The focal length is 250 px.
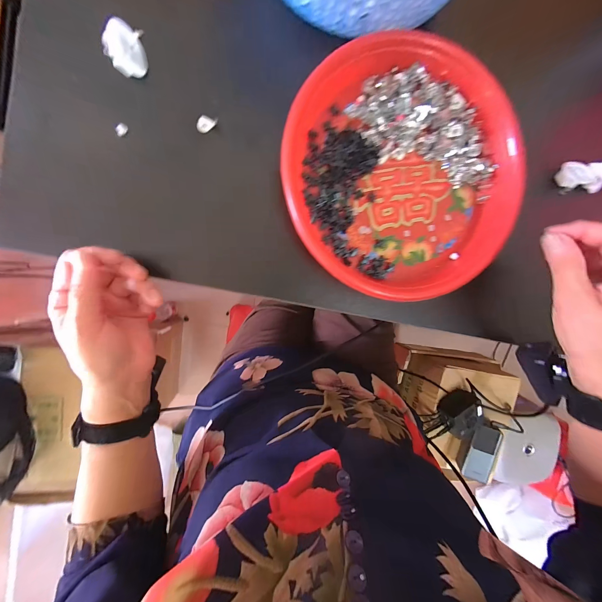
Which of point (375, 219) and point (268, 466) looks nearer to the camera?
point (268, 466)

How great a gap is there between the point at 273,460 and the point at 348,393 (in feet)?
0.423

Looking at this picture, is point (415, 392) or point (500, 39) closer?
point (500, 39)

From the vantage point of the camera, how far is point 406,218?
10.61 inches

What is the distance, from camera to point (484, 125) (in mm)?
268

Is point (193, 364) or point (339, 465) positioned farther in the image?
point (193, 364)

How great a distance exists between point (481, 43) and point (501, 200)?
0.313 metres

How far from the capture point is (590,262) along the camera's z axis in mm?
235

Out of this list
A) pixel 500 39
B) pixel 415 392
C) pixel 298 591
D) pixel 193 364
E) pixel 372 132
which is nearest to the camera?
pixel 298 591

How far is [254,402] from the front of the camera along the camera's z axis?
315 mm

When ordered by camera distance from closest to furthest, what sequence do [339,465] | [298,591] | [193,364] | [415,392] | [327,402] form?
[298,591] → [339,465] → [327,402] → [415,392] → [193,364]

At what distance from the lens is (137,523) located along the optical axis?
0.844 feet

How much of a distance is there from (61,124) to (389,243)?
0.325 meters

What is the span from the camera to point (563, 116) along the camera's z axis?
471mm

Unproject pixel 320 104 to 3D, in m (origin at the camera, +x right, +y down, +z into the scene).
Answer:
(0.018, -0.185, 0.238)

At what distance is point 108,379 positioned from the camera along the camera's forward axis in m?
0.210

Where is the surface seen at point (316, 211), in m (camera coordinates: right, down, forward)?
(0.015, -0.089, 0.252)

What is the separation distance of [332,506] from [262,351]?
23.5 centimetres

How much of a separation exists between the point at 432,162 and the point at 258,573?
382mm

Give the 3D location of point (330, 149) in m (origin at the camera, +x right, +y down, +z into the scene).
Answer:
(0.029, -0.148, 0.248)

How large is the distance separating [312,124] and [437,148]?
0.134 metres

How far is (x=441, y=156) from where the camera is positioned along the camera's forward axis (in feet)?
0.880

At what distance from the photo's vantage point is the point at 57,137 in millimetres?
231
